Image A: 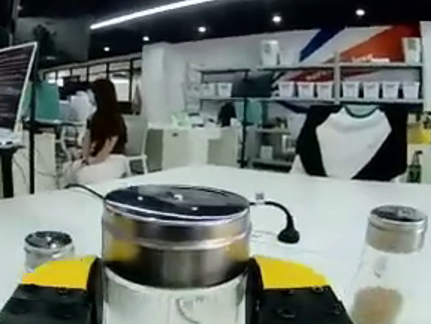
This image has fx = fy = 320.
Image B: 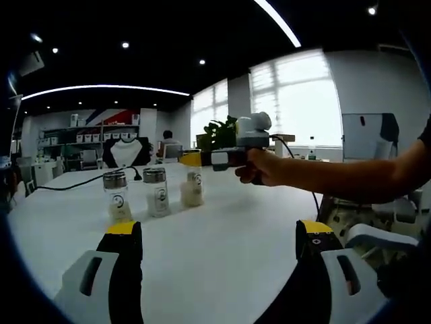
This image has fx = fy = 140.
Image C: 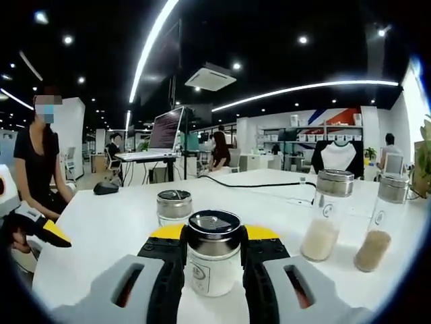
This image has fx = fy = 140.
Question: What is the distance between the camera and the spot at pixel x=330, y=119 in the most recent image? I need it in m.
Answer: 3.4 metres

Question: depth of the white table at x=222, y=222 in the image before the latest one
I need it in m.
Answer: 0.2 metres

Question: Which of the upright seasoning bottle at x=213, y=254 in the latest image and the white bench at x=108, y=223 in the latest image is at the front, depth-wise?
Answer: The upright seasoning bottle

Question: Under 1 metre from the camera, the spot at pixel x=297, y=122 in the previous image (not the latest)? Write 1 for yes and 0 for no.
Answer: 0

